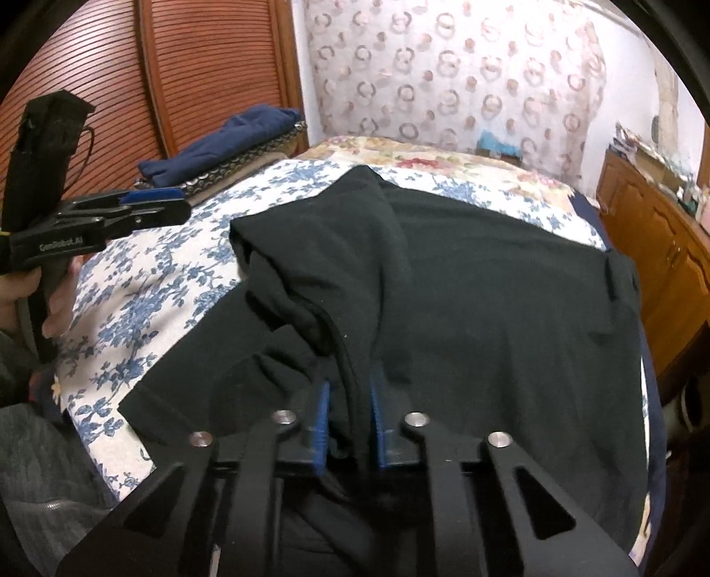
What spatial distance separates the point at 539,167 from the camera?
4.813 feet

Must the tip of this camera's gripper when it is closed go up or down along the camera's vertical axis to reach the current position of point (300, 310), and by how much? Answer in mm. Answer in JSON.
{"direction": "up", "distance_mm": 28}

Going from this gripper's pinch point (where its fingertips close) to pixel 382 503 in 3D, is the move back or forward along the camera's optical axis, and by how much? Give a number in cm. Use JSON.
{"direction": "back", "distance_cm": 4.3}

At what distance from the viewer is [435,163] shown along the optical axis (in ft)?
3.665

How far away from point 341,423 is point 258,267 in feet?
0.378

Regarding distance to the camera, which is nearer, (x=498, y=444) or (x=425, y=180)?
(x=498, y=444)

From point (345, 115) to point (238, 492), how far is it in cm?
238.9

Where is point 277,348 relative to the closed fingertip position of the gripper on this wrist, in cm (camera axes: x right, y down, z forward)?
(-3.6, -1.0, 0.1)

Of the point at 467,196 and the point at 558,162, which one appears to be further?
the point at 558,162

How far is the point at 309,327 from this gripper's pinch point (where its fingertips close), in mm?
29

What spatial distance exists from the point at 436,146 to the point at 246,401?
85.01 inches

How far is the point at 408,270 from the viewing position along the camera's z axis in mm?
171

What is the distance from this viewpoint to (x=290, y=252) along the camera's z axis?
6.59 inches

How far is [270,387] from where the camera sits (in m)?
0.121

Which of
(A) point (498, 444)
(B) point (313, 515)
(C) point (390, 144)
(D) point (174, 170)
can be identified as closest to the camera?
(A) point (498, 444)

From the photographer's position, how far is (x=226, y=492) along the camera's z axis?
0.180 feet

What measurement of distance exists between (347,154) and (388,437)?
1333 mm

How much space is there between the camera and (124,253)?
0.284 metres

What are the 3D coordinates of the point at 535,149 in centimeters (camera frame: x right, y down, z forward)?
(132.8, -102.4, 139.8)

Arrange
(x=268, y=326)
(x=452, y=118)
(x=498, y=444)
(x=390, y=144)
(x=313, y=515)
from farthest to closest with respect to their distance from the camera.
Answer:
(x=452, y=118), (x=390, y=144), (x=268, y=326), (x=313, y=515), (x=498, y=444)

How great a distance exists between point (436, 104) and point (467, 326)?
2.056 m

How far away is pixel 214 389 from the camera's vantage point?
12.3 cm

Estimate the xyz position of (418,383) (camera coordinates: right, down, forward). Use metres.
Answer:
(0.036, 0.046, 0.132)

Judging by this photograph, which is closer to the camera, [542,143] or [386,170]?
[386,170]

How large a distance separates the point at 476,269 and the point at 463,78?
1992mm

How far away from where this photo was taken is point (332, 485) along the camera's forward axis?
9.1cm

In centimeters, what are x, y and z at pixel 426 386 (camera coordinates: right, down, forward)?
(4.0, 4.7, 13.0)
